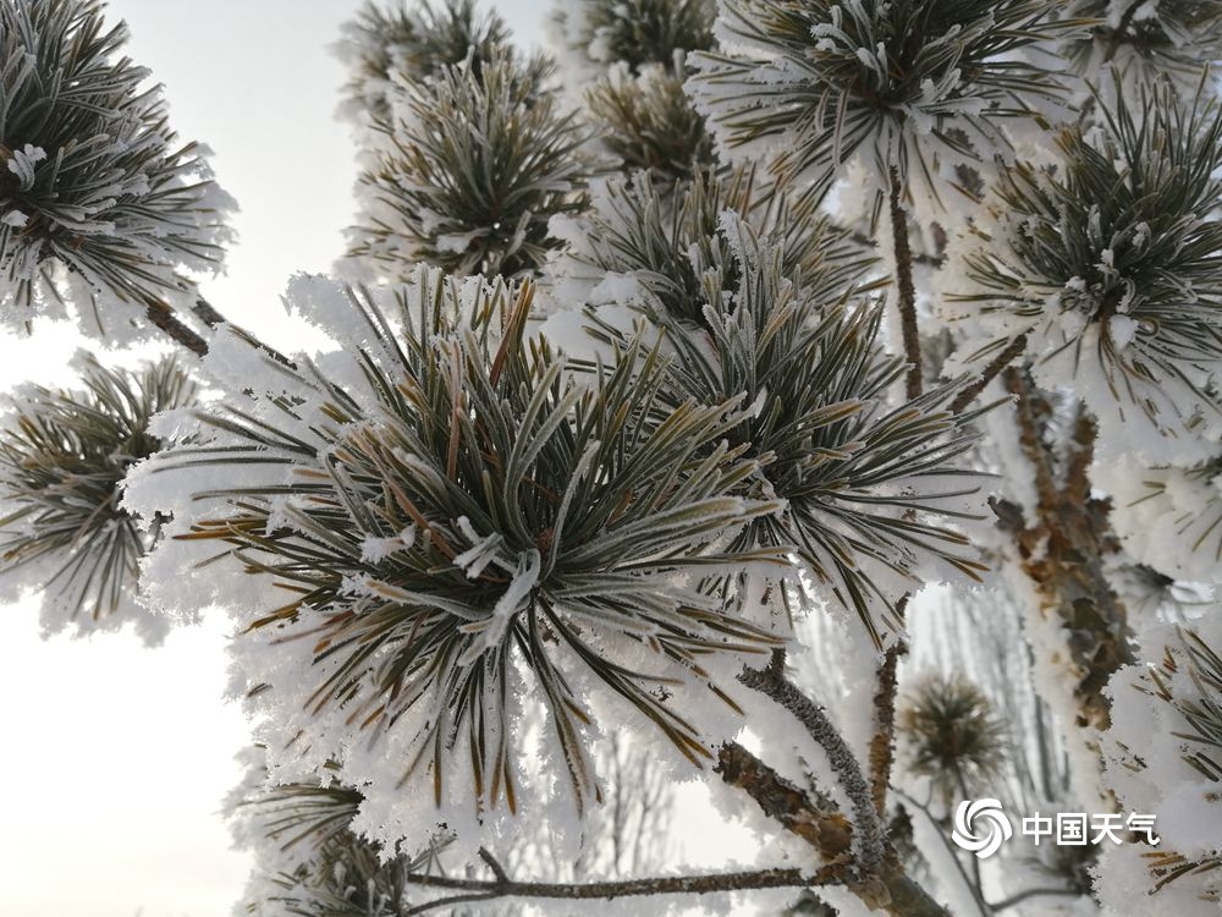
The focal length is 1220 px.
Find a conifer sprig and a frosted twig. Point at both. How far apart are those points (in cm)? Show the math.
Conifer sprig: at (490, 533), depth ≈ 28.4 cm
Frosted twig: at (904, 287), depth ≈ 43.0 cm
Difference in the image plane ≈ 15.3 cm
Depth difference = 43.0 − 28.4 = 14.6 cm
Total distance = √(difference in the image plane² + depth difference²) = √(15.3² + 14.6²) = 21.1 cm
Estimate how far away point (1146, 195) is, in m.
0.400
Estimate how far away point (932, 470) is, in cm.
33.1
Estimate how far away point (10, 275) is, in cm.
41.0
